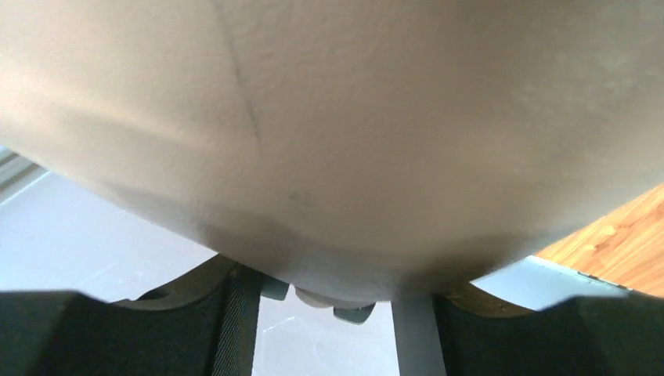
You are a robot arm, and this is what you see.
### Let me know the depth of the spot at (526, 225).
About 2.5 inches.

### I need to know which is nearer the camera, the spot at (203, 107) or the spot at (633, 211).
The spot at (203, 107).

### Who's closer to the camera, the spot at (314, 285) or the spot at (140, 158)?
The spot at (140, 158).

### Is the spot at (182, 316) less than 3 inches from the camera? Answer yes or no.
Yes.

### Estimate the real-world distance between the spot at (203, 107) and the spot at (140, 158).
About 0.8 inches.

